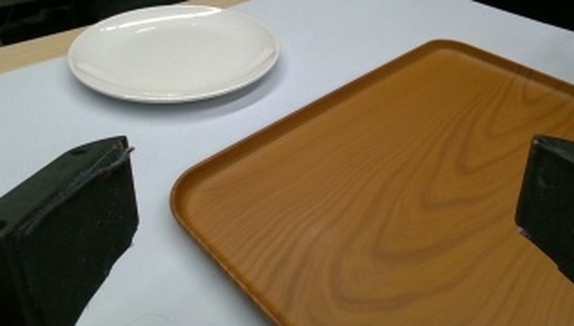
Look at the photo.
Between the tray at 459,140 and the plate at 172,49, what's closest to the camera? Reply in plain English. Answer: It looks like the tray is nearer.
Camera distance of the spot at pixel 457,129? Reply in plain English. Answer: 13.0 inches from the camera.
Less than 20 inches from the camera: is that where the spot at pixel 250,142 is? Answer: yes
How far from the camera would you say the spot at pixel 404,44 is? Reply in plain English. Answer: About 18.0 inches from the camera.
